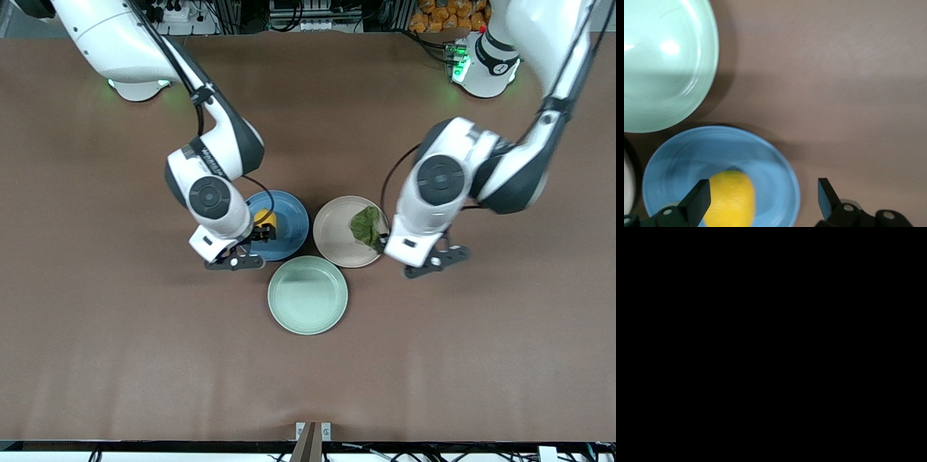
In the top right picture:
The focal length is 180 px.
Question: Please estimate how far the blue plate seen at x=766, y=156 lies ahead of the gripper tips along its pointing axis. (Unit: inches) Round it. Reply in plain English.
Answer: The approach depth from the fingertips to the blue plate seen at x=766, y=156 is about 3 in.

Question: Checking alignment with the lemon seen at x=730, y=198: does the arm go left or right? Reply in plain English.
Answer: Relative to the end effector, the lemon seen at x=730, y=198 falls on the left.

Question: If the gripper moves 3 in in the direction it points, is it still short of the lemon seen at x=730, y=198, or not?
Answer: No.

